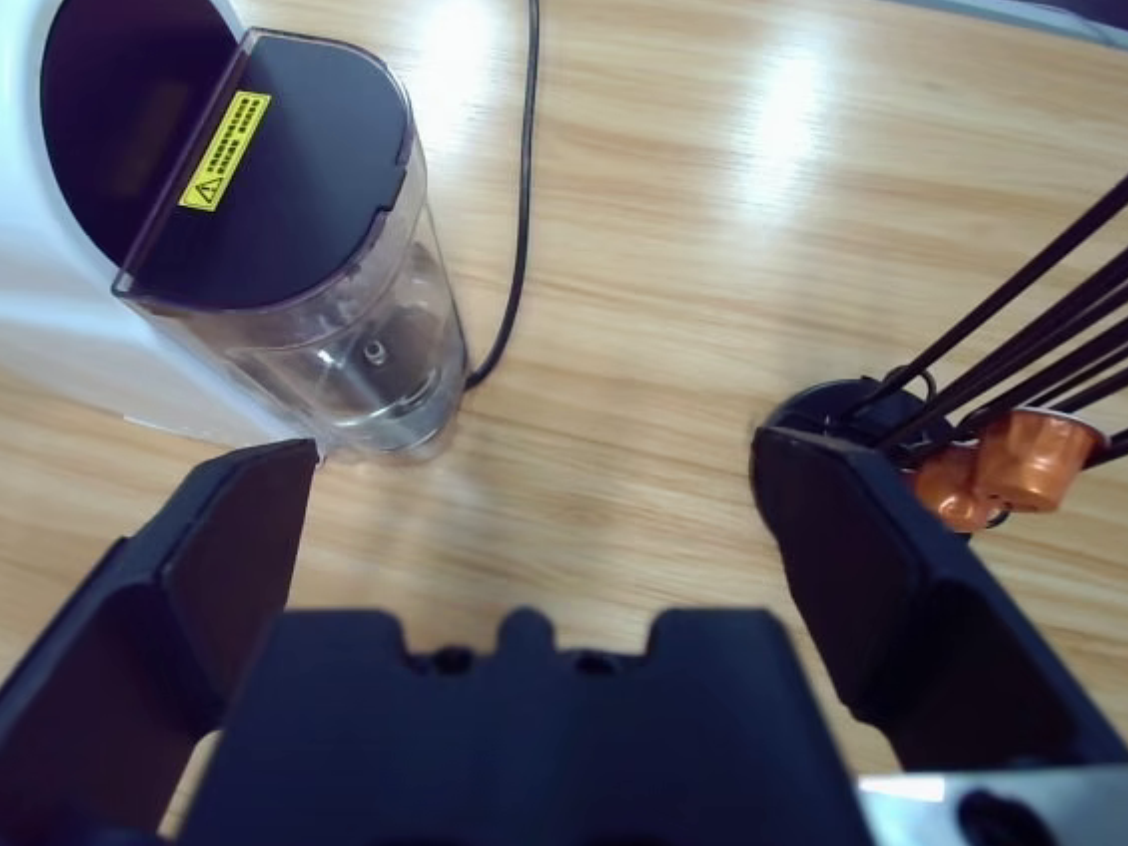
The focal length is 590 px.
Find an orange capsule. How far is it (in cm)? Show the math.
Location: (1037, 451)
Edge pixels: (1012, 507), (1056, 413)
Size in the image = sqrt((1056 - 1012)^2 + (507 - 413)^2) = 104 px
True size: about 3.1 cm
Depth = focal length * true size / size in the image = 590 * 3.1 / 104 = 17.6 cm
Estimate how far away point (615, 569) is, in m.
0.31
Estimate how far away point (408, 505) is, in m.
0.32
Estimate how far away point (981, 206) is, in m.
0.36
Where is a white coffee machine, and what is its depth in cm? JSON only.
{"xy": [154, 204], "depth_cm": 17.8}
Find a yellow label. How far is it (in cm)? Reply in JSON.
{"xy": [238, 124], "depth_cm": 18.5}
